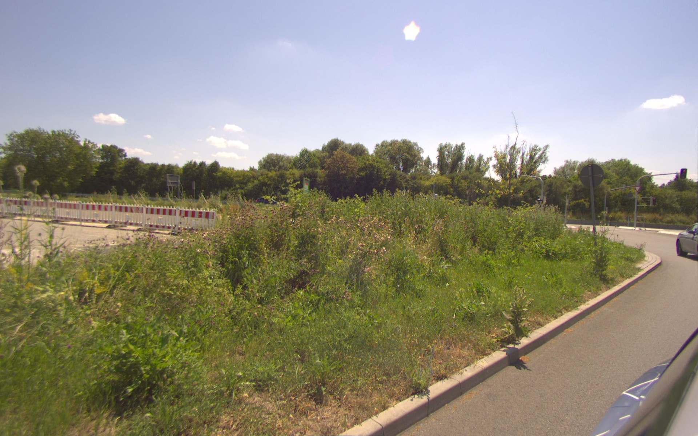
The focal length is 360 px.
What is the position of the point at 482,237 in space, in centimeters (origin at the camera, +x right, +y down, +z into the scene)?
(370, 60, 967)

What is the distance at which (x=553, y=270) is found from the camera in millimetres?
7658

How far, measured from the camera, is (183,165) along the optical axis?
68742 mm

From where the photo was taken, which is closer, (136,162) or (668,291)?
(668,291)

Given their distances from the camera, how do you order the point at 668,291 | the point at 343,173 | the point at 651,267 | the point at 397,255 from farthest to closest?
the point at 343,173
the point at 651,267
the point at 668,291
the point at 397,255

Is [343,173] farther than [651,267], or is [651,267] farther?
[343,173]

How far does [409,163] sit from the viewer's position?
74206 mm

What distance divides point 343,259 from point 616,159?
315 ft

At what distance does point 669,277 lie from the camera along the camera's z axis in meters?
9.16

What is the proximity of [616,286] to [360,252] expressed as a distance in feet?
19.3

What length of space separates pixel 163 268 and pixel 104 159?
273 ft

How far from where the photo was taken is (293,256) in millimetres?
5244

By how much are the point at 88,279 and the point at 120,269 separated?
326 millimetres

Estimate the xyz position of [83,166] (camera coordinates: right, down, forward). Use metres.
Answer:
(-28.02, -4.88, 38.81)

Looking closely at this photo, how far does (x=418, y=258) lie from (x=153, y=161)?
75.7m

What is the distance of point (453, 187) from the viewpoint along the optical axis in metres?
65.9

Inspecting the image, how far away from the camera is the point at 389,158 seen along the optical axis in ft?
255

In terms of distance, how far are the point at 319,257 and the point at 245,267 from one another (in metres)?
1.22

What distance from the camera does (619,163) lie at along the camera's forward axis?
259 ft

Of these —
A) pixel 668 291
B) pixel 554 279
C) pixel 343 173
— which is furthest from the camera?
pixel 343 173

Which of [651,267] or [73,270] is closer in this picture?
[73,270]

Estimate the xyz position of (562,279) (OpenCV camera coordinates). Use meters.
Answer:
(4.09, 1.19, 6.75)

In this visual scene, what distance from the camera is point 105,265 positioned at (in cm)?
430
